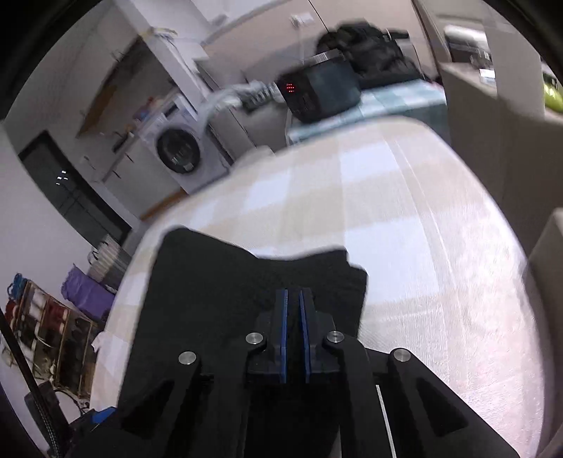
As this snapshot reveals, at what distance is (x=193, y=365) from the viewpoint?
60mm

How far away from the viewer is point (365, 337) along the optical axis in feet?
0.45

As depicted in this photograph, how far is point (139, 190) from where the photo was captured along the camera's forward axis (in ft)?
7.80

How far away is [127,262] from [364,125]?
1.90 meters

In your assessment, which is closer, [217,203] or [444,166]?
[444,166]

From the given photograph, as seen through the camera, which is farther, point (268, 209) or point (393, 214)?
point (268, 209)

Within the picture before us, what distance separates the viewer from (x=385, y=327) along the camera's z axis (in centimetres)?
13.4

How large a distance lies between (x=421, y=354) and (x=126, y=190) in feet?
11.22

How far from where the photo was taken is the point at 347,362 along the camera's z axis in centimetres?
6.2

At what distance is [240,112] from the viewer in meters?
1.35

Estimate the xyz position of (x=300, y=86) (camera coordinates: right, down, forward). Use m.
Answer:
(0.036, -0.526, 0.586)

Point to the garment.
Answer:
(211, 281)

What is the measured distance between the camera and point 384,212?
19.5 cm

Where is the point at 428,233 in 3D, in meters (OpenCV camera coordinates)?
(0.117, -0.008, 0.155)

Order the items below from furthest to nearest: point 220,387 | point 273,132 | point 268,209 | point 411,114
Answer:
1. point 273,132
2. point 411,114
3. point 268,209
4. point 220,387

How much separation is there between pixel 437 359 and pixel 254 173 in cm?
39.5

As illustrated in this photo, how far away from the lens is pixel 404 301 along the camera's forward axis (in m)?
0.14

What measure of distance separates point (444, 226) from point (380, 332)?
0.10 meters
